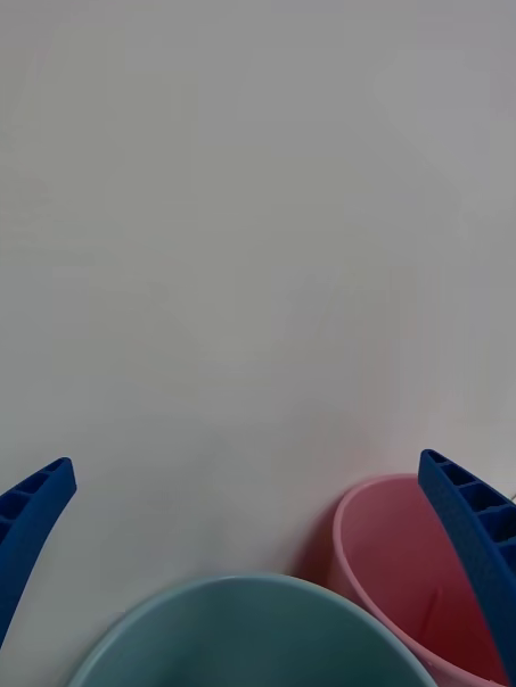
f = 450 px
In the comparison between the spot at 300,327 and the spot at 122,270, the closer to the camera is the spot at 122,270.
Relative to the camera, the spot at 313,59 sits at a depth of 19.7 cm.
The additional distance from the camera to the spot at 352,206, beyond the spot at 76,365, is 7.4 cm.
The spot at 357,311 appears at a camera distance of 27.5 cm.
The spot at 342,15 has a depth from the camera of 20.0 cm.
